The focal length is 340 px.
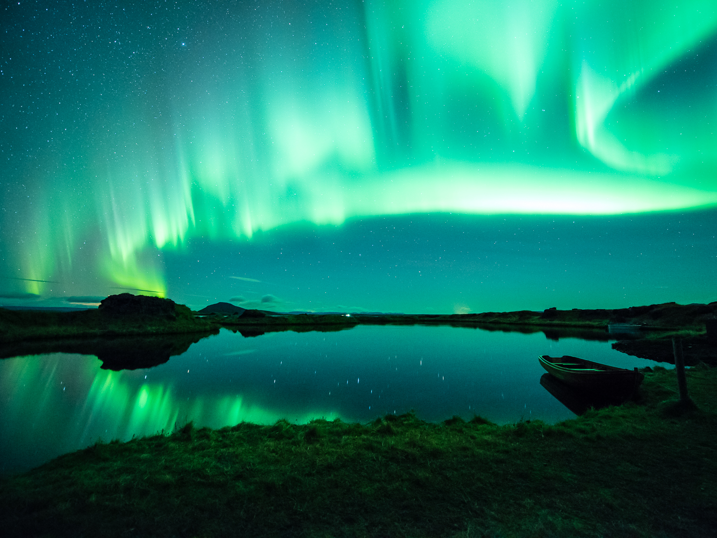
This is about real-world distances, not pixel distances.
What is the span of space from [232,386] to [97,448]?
1384cm

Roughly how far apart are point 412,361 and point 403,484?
29.7 meters

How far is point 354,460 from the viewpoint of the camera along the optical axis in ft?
30.8

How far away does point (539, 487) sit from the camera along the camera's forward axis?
7.43m

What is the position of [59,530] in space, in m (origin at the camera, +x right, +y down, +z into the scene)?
(-5.34, 4.73, 6.33)

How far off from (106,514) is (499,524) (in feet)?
24.8

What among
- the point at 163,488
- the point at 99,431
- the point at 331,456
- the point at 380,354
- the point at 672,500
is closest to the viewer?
the point at 672,500

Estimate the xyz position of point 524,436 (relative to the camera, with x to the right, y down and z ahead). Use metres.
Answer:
(5.65, 5.73, 11.10)

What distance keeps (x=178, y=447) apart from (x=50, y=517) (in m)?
4.63

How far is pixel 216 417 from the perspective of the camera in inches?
674

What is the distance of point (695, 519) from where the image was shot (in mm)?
5888

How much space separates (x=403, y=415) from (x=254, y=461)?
749 centimetres

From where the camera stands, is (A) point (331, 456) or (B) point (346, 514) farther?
(A) point (331, 456)

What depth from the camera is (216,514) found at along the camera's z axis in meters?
6.75

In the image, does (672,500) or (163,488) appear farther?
(163,488)

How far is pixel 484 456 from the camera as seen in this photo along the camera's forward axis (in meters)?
9.34

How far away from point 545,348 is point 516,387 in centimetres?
3329

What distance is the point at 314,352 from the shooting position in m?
46.3

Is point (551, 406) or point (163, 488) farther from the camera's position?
point (551, 406)

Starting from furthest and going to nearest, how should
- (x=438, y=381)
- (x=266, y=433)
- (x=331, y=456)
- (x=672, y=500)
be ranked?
1. (x=438, y=381)
2. (x=266, y=433)
3. (x=331, y=456)
4. (x=672, y=500)

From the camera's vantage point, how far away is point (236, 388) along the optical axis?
24.1m

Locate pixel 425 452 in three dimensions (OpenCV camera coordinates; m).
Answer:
(1.98, 5.41, 9.72)

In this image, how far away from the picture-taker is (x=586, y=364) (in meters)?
23.2
